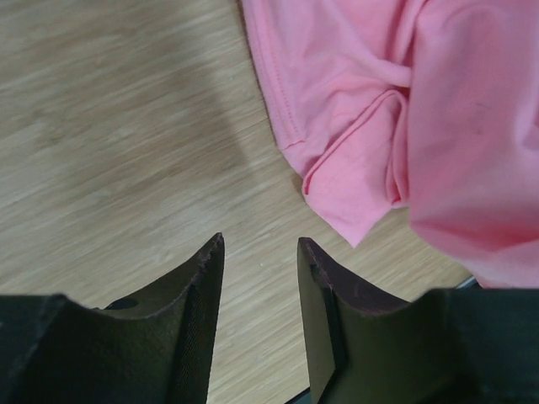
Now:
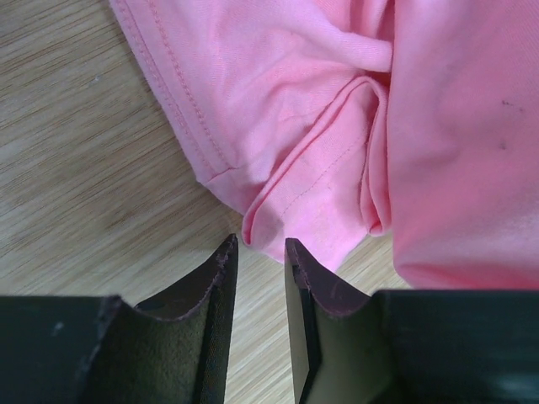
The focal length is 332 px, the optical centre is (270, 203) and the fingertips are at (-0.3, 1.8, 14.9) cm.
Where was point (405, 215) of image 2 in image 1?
[419, 191]
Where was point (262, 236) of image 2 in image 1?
[314, 197]
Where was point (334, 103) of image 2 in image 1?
[371, 107]
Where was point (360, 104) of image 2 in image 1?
[389, 109]
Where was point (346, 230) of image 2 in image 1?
[374, 202]
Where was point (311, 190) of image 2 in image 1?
[351, 166]
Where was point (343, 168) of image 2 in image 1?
[375, 153]
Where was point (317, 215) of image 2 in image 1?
[354, 187]
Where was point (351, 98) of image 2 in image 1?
[383, 104]
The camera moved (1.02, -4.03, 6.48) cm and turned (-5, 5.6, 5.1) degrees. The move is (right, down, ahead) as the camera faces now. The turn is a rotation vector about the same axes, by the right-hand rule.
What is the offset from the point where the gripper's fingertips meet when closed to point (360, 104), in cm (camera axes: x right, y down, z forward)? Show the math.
Same point in image 1: (389, 109)
Lens distortion: small
With the camera's turn undone = (389, 109) rotated by (5, -5.6, -5.1) degrees = (346, 71)
Shift in y = 71 − 104 = -33 px
Pixels from centre = 71 − 203 = -132 px
Depth = (focal length × move down − pixels from centre × move ahead) / shift = (332 × (-4.03) − (-132) × 6.48) / (-33) = (-1337.96 − (-855.36)) / (-33) = -482.6 / (-33) = 14.6 cm
Right of the camera = (x − centre x) × depth / focal length = (360 − 270) × 14.6 / 332 = 4.0 cm
Down from the camera = (y − centre y) × depth / focal length = (104 − 203) × 14.6 / 332 = -4.4 cm
Offset = (right, down, depth) − fingertips = (4.0, -4.4, 14.6) − (-0.3, 1.8, 14.9) = (4.3, -6.2, -0.3) cm
Would closing now pinch that exact spot? no
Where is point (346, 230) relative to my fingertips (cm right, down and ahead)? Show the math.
Same point in image 1: (374, 202)
Lens distortion: small
With the camera's turn undone = (374, 202) rotated by (5, -5.6, -5.1) degrees = (338, 166)
Shift in y = 166 − 230 = -64 px
Pixels from centre = 166 − 203 = -37 px
Depth = (focal length × move down − pixels from centre × move ahead) / shift = (332 × (-4.03) − (-37) × 6.48) / (-64) = (-1337.96 − (-239.76)) / (-64) = -1098.2 / (-64) = 17.2 cm
Right of the camera = (x − centre x) × depth / focal length = (346 − 270) × 17.2 / 332 = 3.9 cm
Down from the camera = (y − centre y) × depth / focal length = (230 − 203) × 17.2 / 332 = 1.4 cm
Offset = (right, down, depth) − fingertips = (3.9, 1.4, 17.2) − (-0.3, 1.8, 14.9) = (4.2, -0.4, 2.3) cm
Would closing now pinch that exact spot? no
